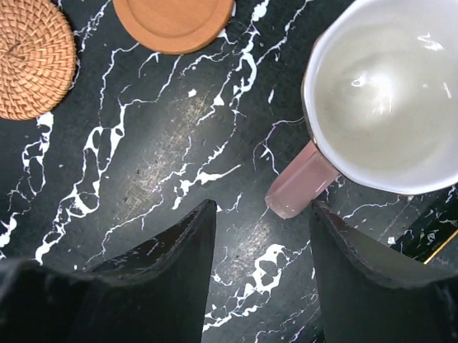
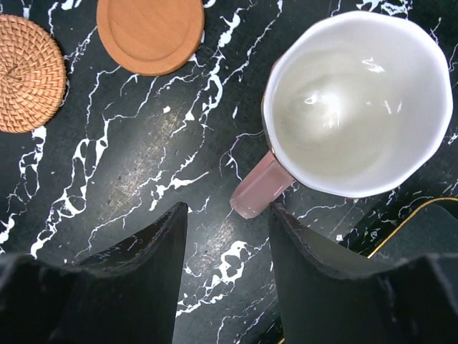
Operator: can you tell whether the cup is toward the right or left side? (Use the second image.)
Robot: right
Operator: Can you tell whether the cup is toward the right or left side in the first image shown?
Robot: right
